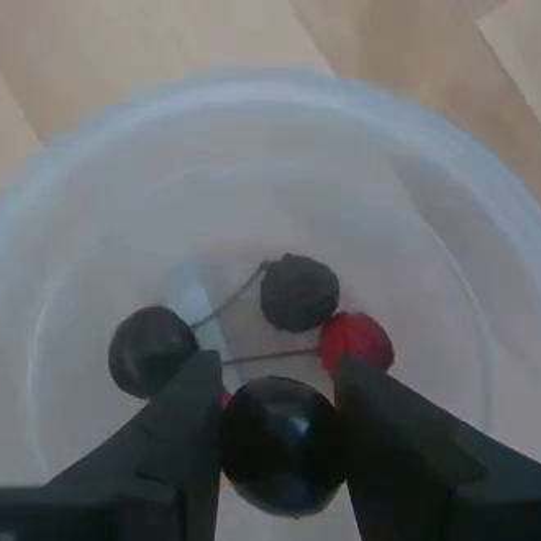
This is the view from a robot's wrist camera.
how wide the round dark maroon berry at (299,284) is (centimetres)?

2.2 centimetres

